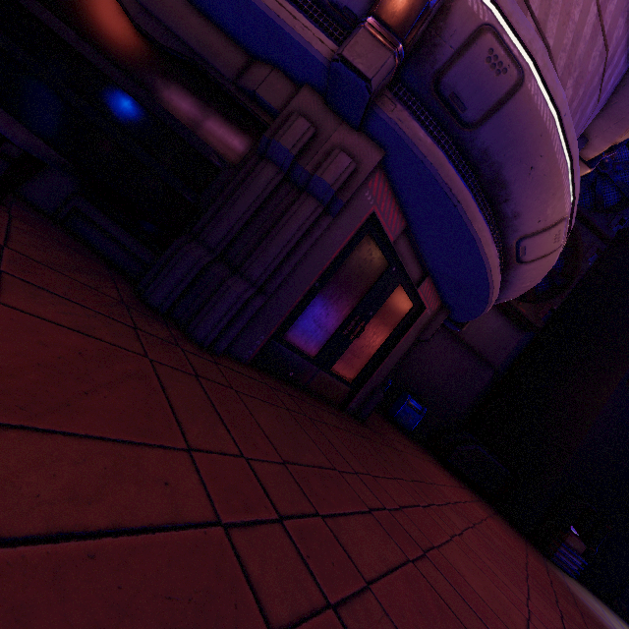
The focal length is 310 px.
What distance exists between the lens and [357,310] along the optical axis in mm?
4996

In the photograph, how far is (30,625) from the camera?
0.72 meters

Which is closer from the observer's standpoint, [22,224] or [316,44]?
[22,224]

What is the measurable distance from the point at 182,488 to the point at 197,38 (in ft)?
15.5

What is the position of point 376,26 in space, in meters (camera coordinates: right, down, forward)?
(0.55, -2.55, 2.78)

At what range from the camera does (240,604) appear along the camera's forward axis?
112 centimetres

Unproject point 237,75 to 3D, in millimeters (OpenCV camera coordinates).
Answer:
(-921, -2856, 3754)

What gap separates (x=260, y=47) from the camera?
3.50 m

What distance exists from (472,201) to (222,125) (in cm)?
312

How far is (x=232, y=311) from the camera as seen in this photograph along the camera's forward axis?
336cm

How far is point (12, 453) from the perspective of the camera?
3.34 ft

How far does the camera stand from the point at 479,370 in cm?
1232

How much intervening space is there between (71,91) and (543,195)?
5.63 m

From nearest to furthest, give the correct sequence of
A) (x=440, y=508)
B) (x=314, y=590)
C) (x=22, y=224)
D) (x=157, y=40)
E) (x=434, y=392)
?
(x=314, y=590) < (x=22, y=224) < (x=157, y=40) < (x=440, y=508) < (x=434, y=392)

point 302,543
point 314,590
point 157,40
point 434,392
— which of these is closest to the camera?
point 314,590

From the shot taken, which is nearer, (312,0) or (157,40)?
(312,0)

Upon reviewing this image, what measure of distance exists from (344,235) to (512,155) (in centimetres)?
195

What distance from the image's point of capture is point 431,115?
3.29m

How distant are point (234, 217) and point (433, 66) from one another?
2.44 meters

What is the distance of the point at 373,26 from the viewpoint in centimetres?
278

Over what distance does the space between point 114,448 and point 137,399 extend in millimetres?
443

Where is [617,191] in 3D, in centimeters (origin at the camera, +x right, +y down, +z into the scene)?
(1162, -473, 1205)

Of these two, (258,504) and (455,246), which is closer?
(258,504)
